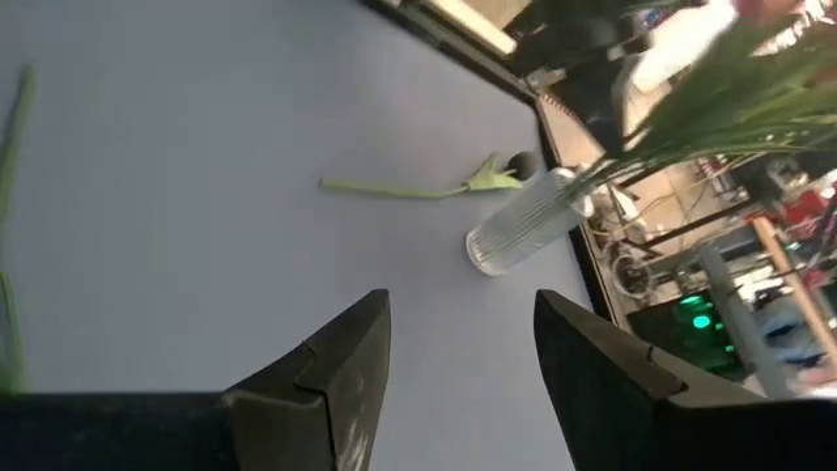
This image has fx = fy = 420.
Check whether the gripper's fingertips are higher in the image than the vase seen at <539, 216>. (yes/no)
No.
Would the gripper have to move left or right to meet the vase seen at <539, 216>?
The vase seen at <539, 216>? right.
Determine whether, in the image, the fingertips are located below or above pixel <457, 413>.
In the image, the fingertips are above pixel <457, 413>.
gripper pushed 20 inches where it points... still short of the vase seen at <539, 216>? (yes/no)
no
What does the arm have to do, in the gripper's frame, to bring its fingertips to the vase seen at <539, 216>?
You'd move 3.5 inches right, 2.2 inches down and 10.1 inches forward.
